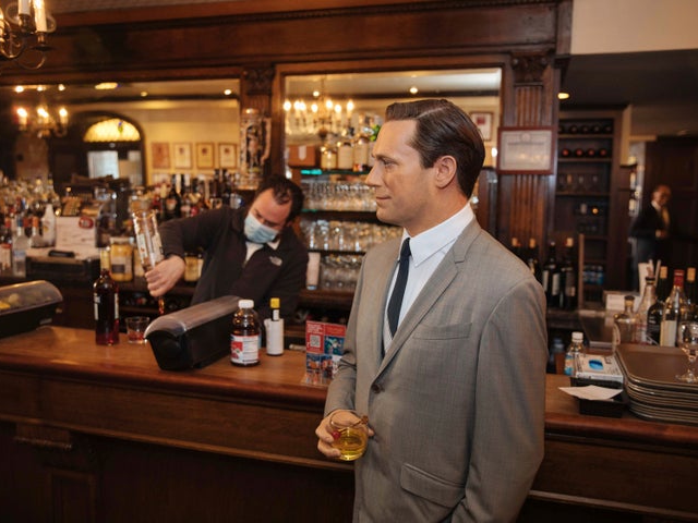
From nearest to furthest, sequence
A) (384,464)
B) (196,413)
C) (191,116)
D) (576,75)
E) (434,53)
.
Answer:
(384,464)
(196,413)
(434,53)
(576,75)
(191,116)

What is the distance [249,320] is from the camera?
218 centimetres

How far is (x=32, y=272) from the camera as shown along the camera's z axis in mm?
4496

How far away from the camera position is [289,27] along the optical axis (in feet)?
14.2

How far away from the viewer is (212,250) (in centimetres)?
321

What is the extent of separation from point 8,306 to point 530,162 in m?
3.16

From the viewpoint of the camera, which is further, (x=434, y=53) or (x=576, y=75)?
(x=576, y=75)

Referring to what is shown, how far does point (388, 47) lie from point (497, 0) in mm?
754

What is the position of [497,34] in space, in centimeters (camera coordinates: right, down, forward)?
(97, -149, 400)

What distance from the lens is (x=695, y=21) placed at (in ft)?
12.8

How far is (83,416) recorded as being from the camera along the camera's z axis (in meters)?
2.15

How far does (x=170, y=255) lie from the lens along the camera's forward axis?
263cm

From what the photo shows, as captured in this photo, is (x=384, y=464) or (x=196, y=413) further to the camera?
(x=196, y=413)

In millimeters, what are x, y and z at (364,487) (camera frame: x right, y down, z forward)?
(39, 568, 1526)

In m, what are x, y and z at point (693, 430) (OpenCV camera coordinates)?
(0.91, 0.45, 1.63)

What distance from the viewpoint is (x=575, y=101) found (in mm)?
6667

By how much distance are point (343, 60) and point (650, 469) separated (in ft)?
11.1

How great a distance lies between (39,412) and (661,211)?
984cm

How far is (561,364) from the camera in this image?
3.01 metres

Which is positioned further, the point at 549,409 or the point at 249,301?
the point at 249,301

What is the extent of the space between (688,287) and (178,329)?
2380 mm

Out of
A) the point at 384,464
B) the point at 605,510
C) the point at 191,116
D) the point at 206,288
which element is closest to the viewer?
the point at 384,464

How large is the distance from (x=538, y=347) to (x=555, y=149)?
9.81ft
